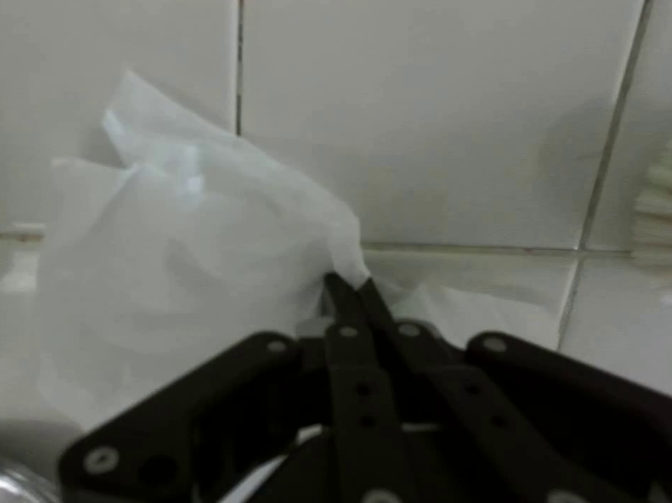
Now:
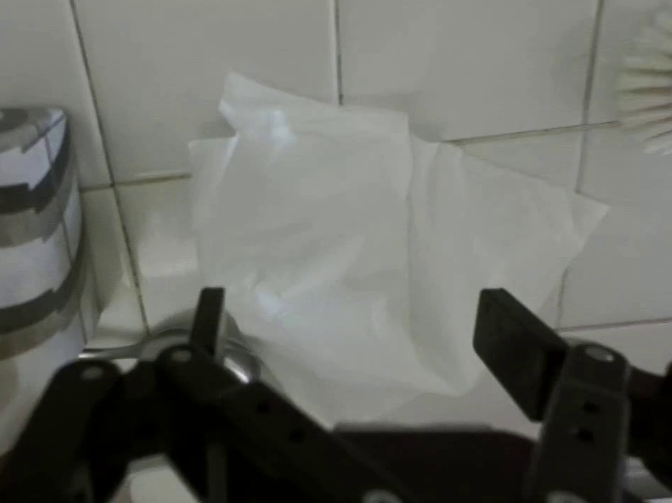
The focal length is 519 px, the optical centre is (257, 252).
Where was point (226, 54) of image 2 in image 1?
[71, 64]
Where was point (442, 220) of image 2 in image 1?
hidden
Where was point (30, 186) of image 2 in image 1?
out of view
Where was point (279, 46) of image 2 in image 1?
[154, 66]
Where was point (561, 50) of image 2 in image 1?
[566, 142]
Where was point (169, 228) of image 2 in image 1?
out of view
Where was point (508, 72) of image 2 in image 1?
[489, 161]
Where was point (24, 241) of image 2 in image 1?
out of view
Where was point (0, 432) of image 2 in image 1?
out of view
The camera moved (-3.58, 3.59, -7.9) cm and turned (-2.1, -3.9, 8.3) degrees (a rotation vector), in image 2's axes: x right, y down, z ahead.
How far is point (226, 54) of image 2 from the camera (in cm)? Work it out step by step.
Same point in image 1: (71, 64)
Lens distortion: small
With the camera's turn undone = (71, 64) rotated by (2.1, 3.9, -8.3) degrees = (82, 73)
Shift in x = 82 - 226 = -144 px
Pixels from centre = 82 - 257 = -175 px
Depth = (focal length · move right - pixels from centre · move ahead) / shift = (519 · (-3.58) - (-175) · (-7.9)) / (-144) = (-1858.02 - 1382.5) / (-144) = -3240.52 / (-144) = 22.5 cm
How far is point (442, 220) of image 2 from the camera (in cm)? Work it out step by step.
Same point in image 1: hidden, so can't triangulate
Depth ≈ 25.8 cm
